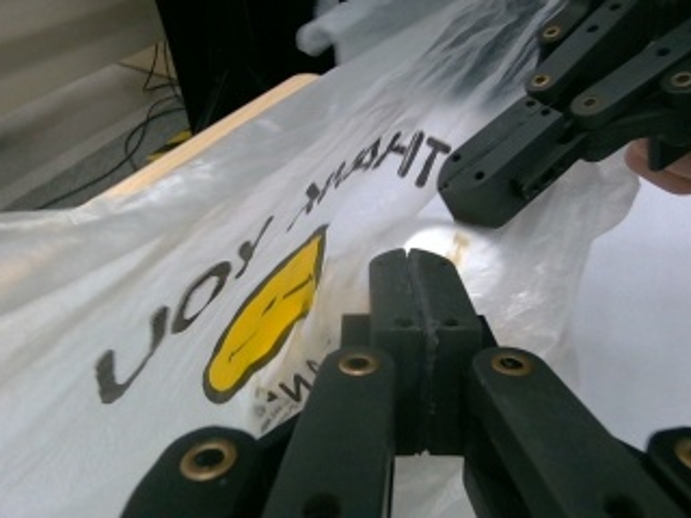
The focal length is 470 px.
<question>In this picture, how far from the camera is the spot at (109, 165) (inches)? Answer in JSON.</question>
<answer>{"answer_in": 60.9}</answer>
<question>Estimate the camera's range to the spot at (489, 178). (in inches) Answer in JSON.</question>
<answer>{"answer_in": 4.5}</answer>
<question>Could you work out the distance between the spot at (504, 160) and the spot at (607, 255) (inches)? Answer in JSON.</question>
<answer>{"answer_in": 11.9}</answer>
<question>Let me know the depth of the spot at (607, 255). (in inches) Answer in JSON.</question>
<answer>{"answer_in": 14.4}</answer>
